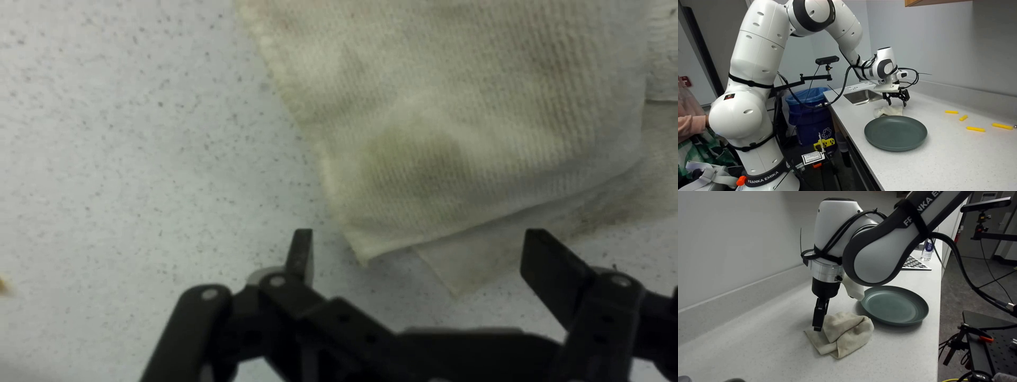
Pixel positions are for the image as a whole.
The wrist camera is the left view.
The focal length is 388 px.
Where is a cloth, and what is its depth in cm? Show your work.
Pixel: (450, 133)
Edge pixels: (302, 131), (640, 131)
Apparent span = 640 - 302 = 338 px
Actual span: about 11.8 cm
Depth = focal length * actual span / apparent span = 388 * 11.8 / 338 = 13.5 cm
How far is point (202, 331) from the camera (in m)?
0.093
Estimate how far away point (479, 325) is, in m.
0.216
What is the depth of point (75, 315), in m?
0.236
